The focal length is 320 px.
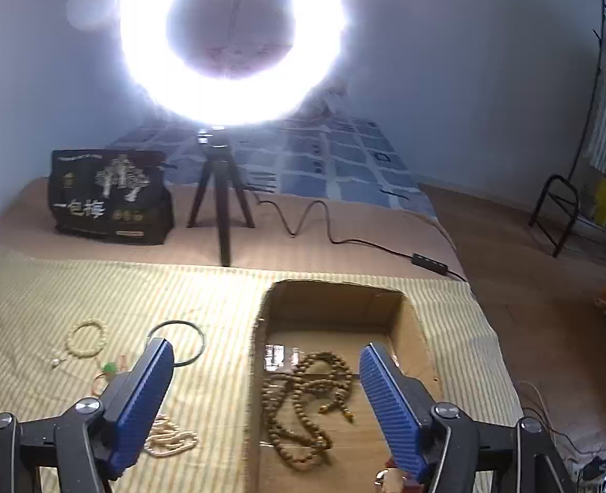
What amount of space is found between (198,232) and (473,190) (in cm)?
177.6

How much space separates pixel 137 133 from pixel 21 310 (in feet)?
2.942

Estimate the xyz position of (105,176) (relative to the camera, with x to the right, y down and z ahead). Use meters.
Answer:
(-0.315, -0.117, 0.439)

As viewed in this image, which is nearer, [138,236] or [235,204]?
[138,236]

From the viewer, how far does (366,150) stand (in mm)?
1104

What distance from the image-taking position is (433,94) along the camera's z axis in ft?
4.842

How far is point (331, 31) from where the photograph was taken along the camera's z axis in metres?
0.338

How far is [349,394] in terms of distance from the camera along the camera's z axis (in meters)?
0.313

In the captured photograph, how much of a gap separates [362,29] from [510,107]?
0.944 m

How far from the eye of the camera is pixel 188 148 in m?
0.889

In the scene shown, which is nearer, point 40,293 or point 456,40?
point 40,293

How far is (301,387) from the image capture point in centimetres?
30.0

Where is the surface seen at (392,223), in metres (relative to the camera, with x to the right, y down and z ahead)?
(0.186, -0.047, 0.645)

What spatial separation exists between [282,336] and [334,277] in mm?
141

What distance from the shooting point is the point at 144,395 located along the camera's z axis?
0.078 meters

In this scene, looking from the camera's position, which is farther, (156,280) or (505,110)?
(505,110)

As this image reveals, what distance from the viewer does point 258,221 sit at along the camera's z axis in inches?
22.84

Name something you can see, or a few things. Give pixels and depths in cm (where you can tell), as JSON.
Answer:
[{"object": "red-strapped watch", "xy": [396, 488], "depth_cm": 21.6}, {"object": "cardboard box", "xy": [415, 328], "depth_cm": 33.5}, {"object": "brown bead necklace", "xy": [298, 408]}]
